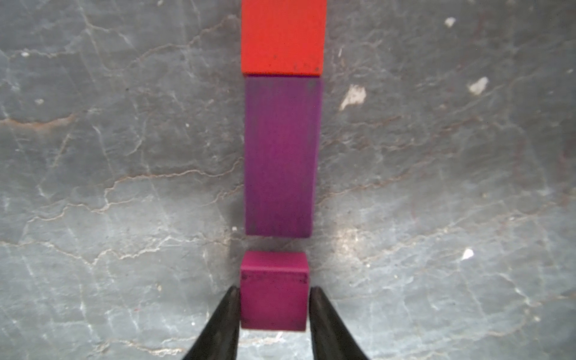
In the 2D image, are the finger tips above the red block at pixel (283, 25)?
no

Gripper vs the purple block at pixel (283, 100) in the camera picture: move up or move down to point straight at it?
up

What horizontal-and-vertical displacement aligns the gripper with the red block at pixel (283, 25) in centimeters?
0.0 centimeters right and 10.1 centimeters up

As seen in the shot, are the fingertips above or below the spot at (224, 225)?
below

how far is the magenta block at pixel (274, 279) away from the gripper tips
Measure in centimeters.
1.4 centimeters

